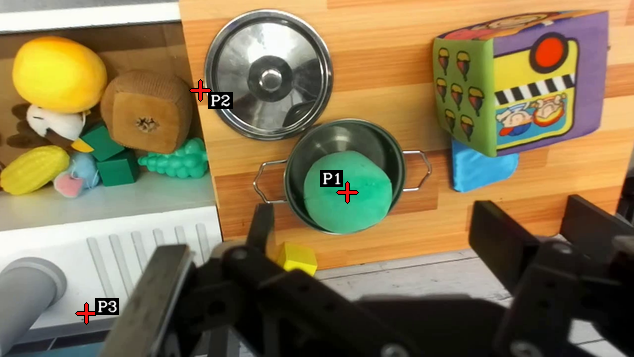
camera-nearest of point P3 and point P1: point P1
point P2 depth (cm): 28.3
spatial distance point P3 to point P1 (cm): 27.4
